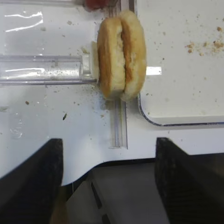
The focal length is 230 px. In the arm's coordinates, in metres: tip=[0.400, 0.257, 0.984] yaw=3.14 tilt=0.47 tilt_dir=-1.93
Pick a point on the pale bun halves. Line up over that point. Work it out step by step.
Pale bun halves: pixel (120, 54)
Where the gripper would land: (84, 132)
Offset right in the image ~ 0.029 m
Offset up in the image ~ 0.079 m
Image right, in the arm's axes = (cos(yaw), sin(yaw)) = (cos(3.14), sin(3.14)) = (-1.000, 0.002)
Image up, in the arm's axes = (-sin(yaw), cos(yaw)) = (-0.002, -1.000)
Move = offset right * image right + offset up * image up = 0.029 * (-1.000, 0.002) + 0.079 * (-0.002, -1.000) = (-0.029, -0.079) m
Goal = tip + move = (0.400, 0.257) + (-0.029, -0.079) = (0.371, 0.178) m
Distance to move = sqrt((-0.029)**2 + (-0.079)**2) = 0.084 m
Lined up already (within 0.02 m)? 0.084 >= 0.02, so no
